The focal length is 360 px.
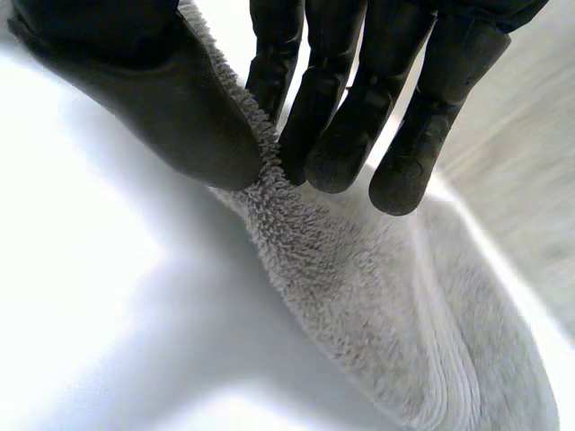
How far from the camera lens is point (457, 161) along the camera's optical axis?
0.625 meters

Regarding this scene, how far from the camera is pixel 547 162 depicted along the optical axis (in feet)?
1.743

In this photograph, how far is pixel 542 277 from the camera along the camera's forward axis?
21.38 inches

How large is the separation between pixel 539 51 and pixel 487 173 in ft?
0.636

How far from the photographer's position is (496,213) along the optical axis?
585 millimetres

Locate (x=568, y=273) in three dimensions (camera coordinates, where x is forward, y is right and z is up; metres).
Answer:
(0.520, 0.421, -0.090)

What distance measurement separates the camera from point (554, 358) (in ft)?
1.509

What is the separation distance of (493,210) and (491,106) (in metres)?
0.173

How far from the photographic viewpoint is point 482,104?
0.590m

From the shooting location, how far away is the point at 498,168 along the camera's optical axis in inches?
22.82

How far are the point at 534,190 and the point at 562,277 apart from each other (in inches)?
5.37

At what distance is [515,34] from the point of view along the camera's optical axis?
1.811 ft

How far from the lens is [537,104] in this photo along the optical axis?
0.536 meters

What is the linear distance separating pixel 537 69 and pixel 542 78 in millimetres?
16

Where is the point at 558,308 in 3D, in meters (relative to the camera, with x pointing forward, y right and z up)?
(0.529, 0.414, -0.145)

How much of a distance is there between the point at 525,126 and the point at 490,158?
0.068 metres

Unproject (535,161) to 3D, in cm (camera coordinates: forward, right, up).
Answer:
(54.1, 38.8, 8.0)
